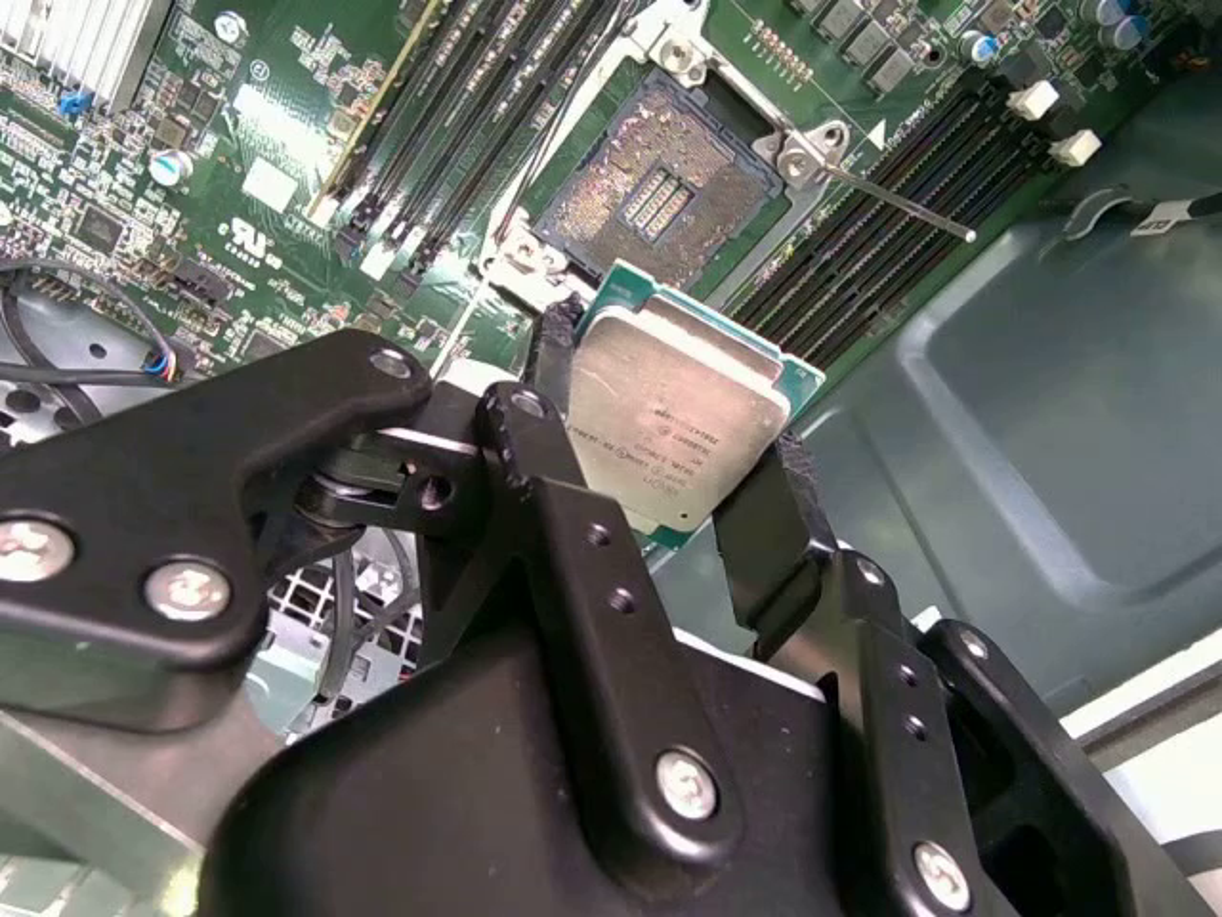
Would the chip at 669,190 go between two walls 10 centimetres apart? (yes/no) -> Yes.
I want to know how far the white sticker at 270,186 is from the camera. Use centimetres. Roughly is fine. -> 23 centimetres.
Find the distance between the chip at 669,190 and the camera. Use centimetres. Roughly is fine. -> 23 centimetres.
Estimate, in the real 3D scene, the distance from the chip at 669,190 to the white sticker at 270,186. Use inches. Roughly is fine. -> 5 inches.
